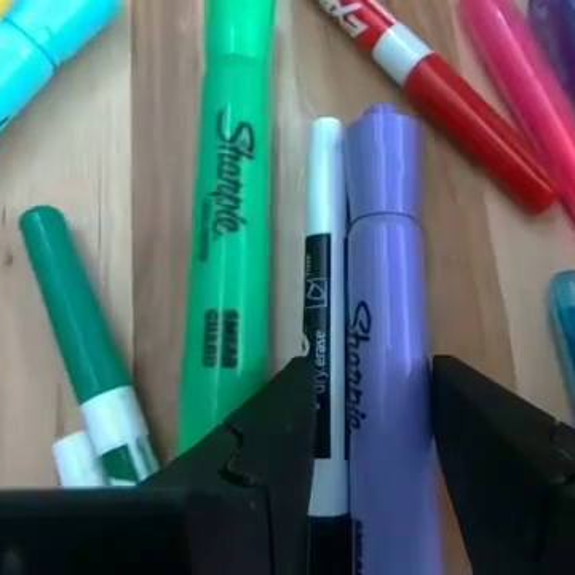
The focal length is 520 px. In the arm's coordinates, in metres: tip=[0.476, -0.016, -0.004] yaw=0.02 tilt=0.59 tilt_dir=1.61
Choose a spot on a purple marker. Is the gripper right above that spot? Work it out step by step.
Purple marker: at (392, 465)
Going straight down, the gripper lands at: (378, 376)
Offset right in the image: about 0.001 m
Offset up in the image: about -0.016 m
Image right, in the arm's axes = (cos(yaw), sin(yaw)) = (cos(0.02), sin(0.02)) = (1.000, 0.020)
Image up, in the arm's axes = (-sin(yaw), cos(yaw)) = (-0.020, 1.000)
Move = offset right * image right + offset up * image up = 0.001 * (1.000, 0.020) + (-0.016) * (-0.020, 1.000) = (0.001, -0.016) m
Goal = tip + move = (0.476, -0.016) + (0.001, -0.016) = (0.477, -0.032) m
Length of the move = sqrt(0.001^2 + (-0.016)^2) = 0.016 m
Lined up (within 0.02 m)? 0.016 < 0.02, so yes
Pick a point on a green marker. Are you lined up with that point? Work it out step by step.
Green marker: at (93, 361)
Going straight down, the gripper lands at: (378, 376)
Offset right in the image: about -0.056 m
Offset up in the image: about 0.002 m
Image right, in the arm's axes = (cos(yaw), sin(yaw)) = (cos(0.02), sin(0.02)) = (1.000, 0.020)
Image up, in the arm's axes = (-sin(yaw), cos(yaw)) = (-0.020, 1.000)
Move = offset right * image right + offset up * image up = -0.056 * (1.000, 0.020) + 0.002 * (-0.020, 1.000) = (-0.056, 0.001) m
Goal = tip + move = (0.476, -0.016) + (-0.056, 0.001) = (0.420, -0.015) m
Length of the move = sqrt((-0.056)^2 + 0.001^2) = 0.056 m
Lined up (within 0.02 m)? 0.056 >= 0.02, so no
